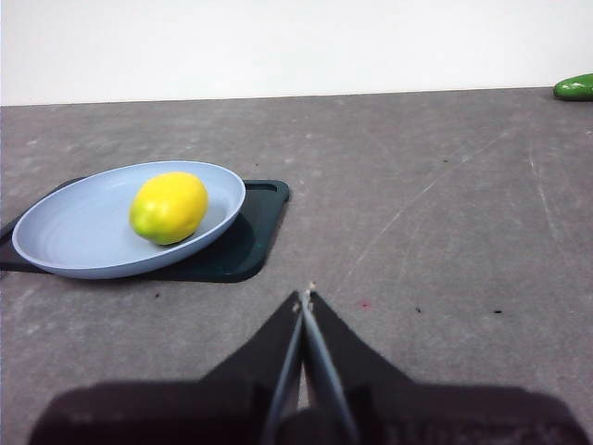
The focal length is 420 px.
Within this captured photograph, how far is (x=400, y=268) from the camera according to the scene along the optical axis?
335 mm

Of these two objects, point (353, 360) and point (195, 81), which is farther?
point (195, 81)

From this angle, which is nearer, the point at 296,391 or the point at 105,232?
the point at 296,391

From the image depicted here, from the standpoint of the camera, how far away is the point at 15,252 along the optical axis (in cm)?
38.6

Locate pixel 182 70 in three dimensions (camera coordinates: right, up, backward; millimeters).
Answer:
(-222, 276, -769)

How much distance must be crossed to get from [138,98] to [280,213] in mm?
539

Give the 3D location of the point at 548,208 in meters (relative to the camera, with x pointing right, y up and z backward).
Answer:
(0.230, 0.012, -0.394)

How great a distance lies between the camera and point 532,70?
69.6 cm

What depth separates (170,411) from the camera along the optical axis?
5.3cm

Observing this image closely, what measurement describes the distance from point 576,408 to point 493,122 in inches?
17.63

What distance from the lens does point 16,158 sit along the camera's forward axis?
0.597 metres

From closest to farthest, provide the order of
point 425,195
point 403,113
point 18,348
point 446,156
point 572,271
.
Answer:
point 18,348
point 572,271
point 425,195
point 446,156
point 403,113

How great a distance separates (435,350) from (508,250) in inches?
5.07

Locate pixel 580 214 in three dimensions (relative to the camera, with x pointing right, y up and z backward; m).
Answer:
(0.251, 0.006, -0.381)

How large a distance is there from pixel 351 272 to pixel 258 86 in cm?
53.5

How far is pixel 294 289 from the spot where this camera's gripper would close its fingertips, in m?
0.190

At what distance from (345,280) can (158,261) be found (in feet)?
0.474

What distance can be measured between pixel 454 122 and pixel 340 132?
6.39 inches

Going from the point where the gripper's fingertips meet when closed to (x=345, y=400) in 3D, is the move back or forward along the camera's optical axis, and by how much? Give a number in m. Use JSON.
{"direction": "back", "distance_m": 0.061}

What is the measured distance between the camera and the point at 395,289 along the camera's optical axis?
314 mm

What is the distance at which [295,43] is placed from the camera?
72.0cm

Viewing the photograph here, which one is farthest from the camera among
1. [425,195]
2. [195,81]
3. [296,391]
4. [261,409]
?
[195,81]

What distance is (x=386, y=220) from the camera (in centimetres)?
39.7

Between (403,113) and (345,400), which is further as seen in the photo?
(403,113)

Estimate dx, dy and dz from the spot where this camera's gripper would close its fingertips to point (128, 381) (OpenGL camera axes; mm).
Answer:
(-109, -74, -127)

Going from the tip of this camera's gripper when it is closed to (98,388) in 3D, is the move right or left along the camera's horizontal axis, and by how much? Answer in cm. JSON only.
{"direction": "left", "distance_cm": 2.8}

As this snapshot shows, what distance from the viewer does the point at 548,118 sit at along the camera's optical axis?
0.589 meters
